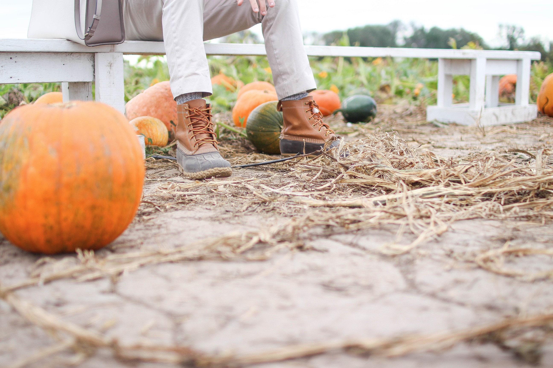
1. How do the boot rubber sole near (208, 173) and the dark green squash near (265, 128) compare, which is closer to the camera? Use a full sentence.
Comparing the boot rubber sole near (208, 173) and the dark green squash near (265, 128), the smaller distance from the camera belongs to the boot rubber sole.
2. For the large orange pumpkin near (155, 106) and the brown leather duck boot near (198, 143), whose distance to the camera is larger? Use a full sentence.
Of the large orange pumpkin near (155, 106) and the brown leather duck boot near (198, 143), the one farther from the camera is the large orange pumpkin.
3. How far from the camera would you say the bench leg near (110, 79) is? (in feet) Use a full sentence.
The bench leg near (110, 79) lies at roughly 7.2 ft from the camera.
